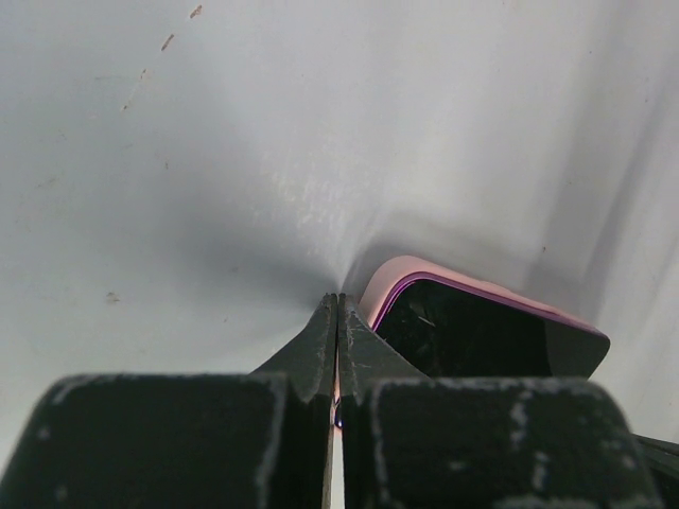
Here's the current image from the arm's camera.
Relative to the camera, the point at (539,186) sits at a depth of 7 in.
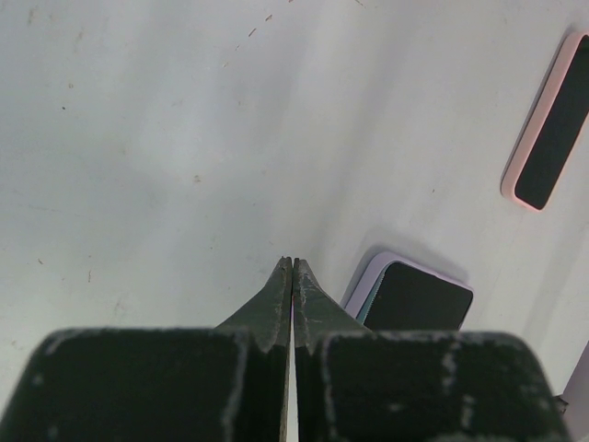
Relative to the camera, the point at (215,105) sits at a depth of 7 in.
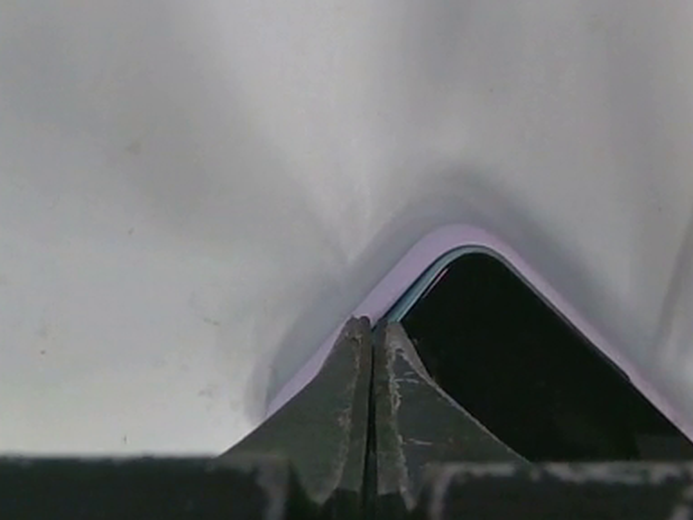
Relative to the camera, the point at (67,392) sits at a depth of 6 in.
